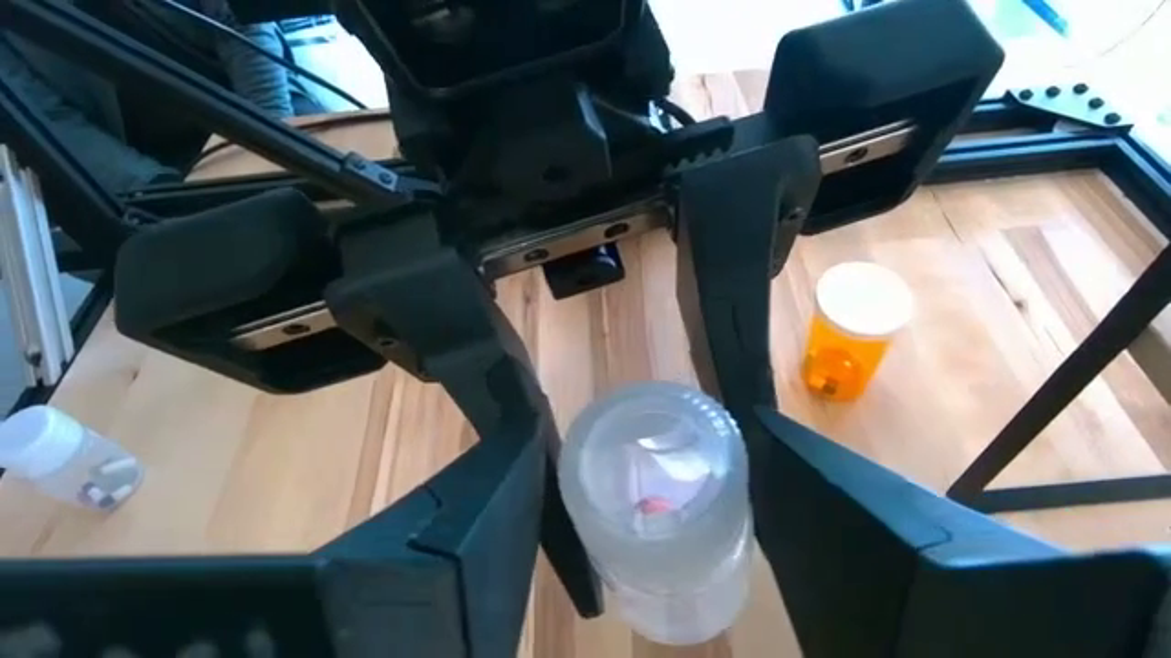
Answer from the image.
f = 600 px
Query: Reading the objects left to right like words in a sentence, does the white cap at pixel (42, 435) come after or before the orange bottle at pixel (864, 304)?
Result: before
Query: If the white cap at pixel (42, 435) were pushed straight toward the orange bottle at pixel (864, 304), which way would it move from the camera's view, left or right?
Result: right
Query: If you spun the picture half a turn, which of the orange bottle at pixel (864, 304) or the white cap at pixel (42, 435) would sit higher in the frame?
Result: the white cap
